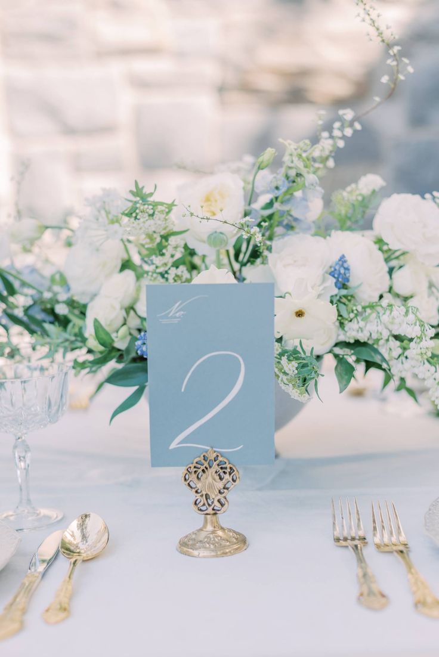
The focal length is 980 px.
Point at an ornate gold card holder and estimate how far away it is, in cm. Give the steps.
Pixel: (211, 505)
Endpoints: (211, 448), (212, 555)
Size in pixels = √((212 - 211)² + (555 - 448)²) = 107 px
Real size ≈ 10.5 cm
Depth = focal length · real size / size in pixels = 980 · 10.5 / 107 = 96.2 cm
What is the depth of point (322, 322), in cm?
102.5
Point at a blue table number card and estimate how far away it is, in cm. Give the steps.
Pixel: (212, 372)
Endpoints: (210, 284), (212, 446)
Size in pixels = √((212 - 210)² + (446 - 284)²) = 162 px
Real size ≈ 15.6 cm
Depth = focal length · real size / size in pixels = 980 · 15.6 / 162 = 94.4 cm
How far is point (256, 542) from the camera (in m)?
0.97
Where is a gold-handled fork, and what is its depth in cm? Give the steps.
Pixel: (356, 546)
Endpoints: (340, 498), (376, 607)
Size in pixels = √((376 - 340)² + (607 - 498)²) = 115 px
Real size ≈ 10.2 cm
Depth = focal length · real size / size in pixels = 980 · 10.2 / 115 = 86.9 cm
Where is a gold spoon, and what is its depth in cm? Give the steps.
Pixel: (77, 551)
Endpoints: (50, 622), (94, 513)
Size in pixels = √((94 - 50)² + (622 - 513)²) = 118 px
Real size ≈ 11.3 cm
Depth = focal length · real size / size in pixels = 980 · 11.3 / 118 = 93.8 cm
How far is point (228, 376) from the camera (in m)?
0.95
